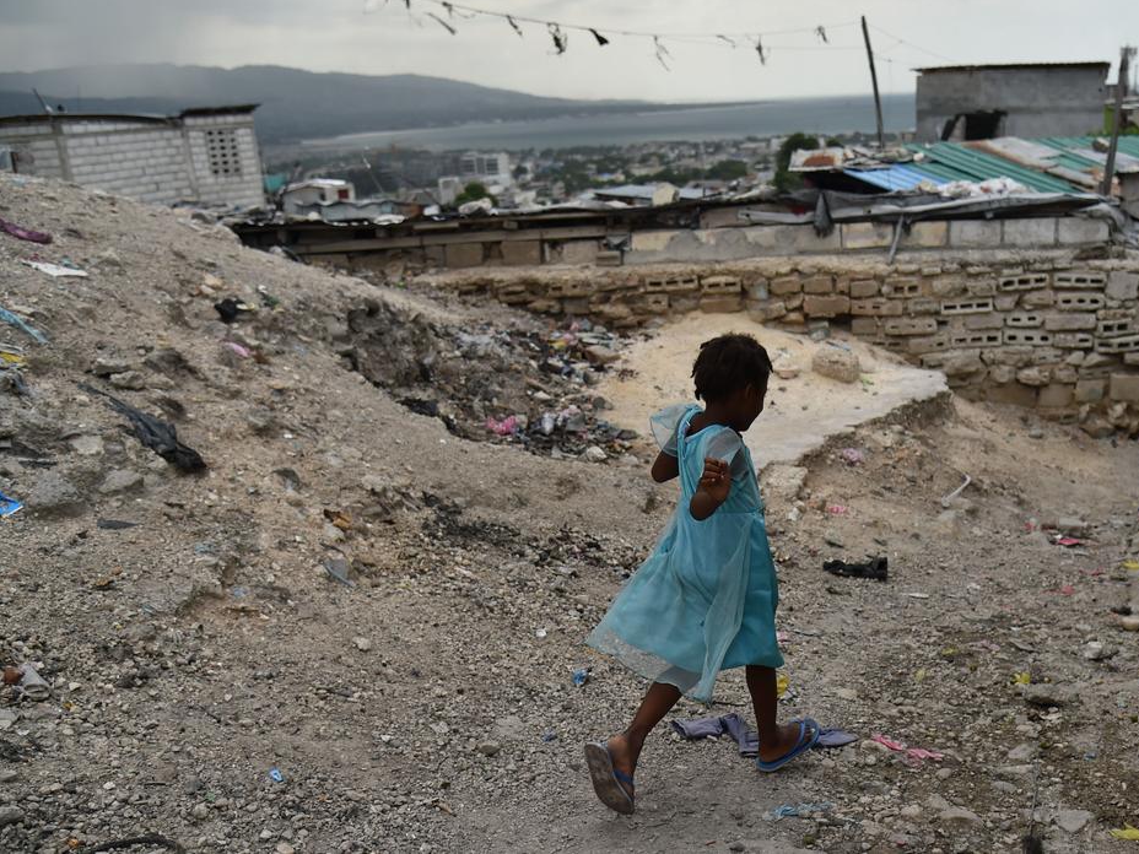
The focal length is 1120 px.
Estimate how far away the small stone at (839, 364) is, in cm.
775.0
